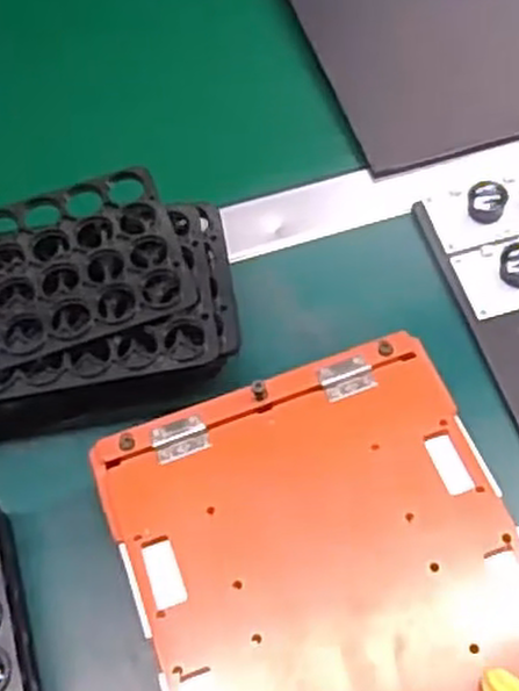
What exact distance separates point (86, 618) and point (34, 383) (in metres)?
0.115

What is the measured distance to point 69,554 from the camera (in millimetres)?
427

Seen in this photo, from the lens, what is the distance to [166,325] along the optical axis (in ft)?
1.437

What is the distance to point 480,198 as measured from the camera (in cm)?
49.5

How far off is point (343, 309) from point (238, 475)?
134mm

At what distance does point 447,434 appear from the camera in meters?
0.401

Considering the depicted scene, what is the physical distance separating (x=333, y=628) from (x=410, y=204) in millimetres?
263

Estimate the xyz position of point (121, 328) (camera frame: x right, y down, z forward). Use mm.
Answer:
(-68, -9, 438)

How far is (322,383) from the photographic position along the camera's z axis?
419 millimetres

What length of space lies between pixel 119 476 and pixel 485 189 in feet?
0.850

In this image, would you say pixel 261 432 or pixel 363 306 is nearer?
pixel 261 432

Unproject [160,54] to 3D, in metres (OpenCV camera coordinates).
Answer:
(-0.088, -0.260, 0.786)

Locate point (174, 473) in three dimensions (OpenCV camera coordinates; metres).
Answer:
(-0.039, 0.058, 0.401)

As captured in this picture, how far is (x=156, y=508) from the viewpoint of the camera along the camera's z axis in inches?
15.49

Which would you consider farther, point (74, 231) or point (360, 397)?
point (74, 231)

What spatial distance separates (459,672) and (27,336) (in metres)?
0.254

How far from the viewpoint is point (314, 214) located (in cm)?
52.5

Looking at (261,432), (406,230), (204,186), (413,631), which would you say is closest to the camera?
(413,631)

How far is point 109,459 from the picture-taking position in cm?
41.0

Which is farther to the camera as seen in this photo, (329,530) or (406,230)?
(406,230)

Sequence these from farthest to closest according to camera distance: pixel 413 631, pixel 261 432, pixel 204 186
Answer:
pixel 204 186 > pixel 261 432 > pixel 413 631

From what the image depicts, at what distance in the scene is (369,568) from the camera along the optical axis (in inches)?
14.60

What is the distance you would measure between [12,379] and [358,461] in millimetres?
173
